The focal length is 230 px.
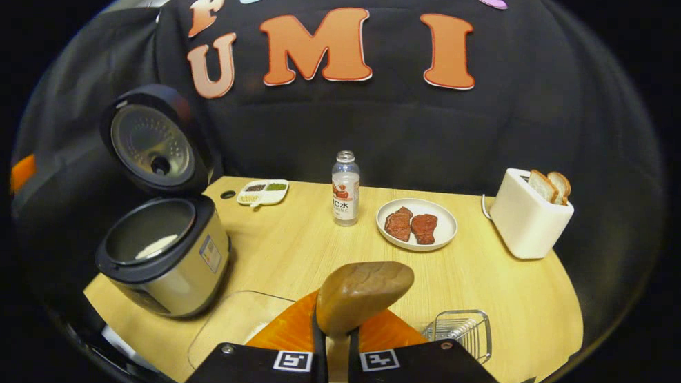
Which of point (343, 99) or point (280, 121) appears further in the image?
point (280, 121)

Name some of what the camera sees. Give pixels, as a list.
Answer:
- table (510, 306)

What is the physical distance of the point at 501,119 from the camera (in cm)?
52.5

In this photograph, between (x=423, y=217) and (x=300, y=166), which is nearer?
(x=423, y=217)

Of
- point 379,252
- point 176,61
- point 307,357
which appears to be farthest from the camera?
point 176,61

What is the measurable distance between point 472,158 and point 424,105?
0.248 m

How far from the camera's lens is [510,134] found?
1.766 feet

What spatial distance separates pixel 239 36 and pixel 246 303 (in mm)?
897

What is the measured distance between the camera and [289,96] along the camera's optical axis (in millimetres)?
649

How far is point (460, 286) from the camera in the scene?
0.336 metres

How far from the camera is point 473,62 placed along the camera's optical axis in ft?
1.503

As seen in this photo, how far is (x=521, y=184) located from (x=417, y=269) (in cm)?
32.5

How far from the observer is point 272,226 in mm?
547

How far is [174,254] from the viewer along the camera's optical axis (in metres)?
0.223

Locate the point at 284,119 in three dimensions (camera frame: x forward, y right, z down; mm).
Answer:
(697, -188, -276)

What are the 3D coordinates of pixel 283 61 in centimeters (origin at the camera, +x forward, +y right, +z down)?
(57.9, -18.0, -47.4)

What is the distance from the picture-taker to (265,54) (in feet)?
1.867

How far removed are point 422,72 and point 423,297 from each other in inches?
25.09
